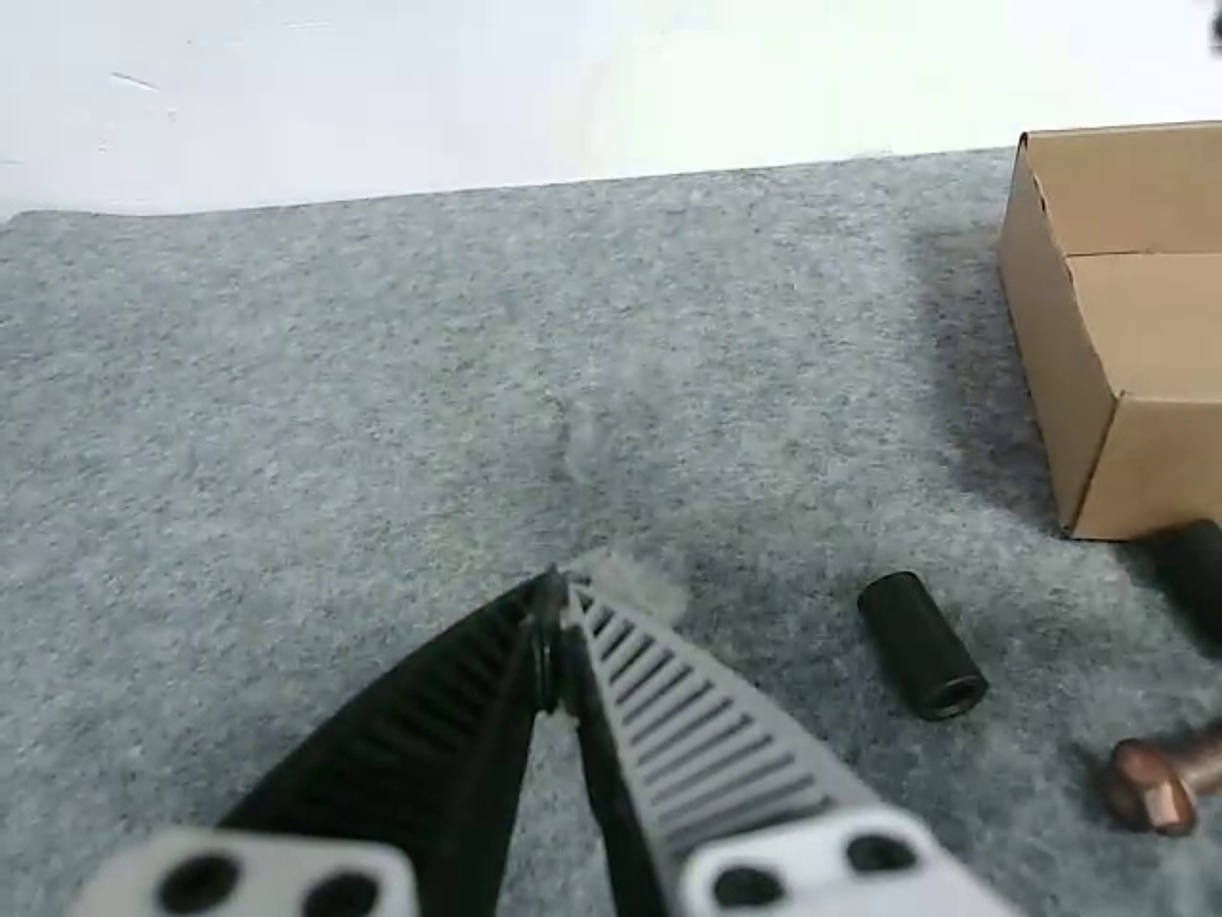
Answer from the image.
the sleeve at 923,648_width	0.7 inches.
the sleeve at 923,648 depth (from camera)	8.0 inches.
